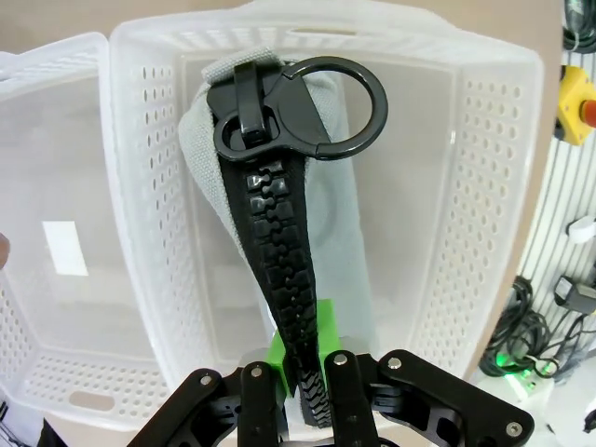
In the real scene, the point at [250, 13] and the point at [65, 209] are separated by 203 mm, point to point.
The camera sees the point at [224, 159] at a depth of 107 mm.
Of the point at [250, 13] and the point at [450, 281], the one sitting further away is the point at [450, 281].
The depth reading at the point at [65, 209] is 218 mm.
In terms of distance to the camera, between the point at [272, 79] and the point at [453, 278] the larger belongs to the point at [453, 278].
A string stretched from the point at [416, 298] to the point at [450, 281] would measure 47 mm.
